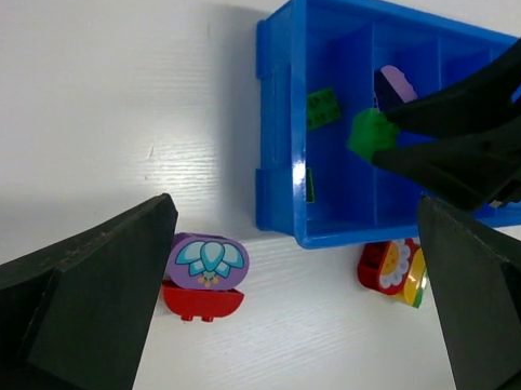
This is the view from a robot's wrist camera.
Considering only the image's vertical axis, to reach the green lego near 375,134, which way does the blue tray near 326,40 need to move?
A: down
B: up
A
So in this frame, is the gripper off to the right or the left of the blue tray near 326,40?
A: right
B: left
B
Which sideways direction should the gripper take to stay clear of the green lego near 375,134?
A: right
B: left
B
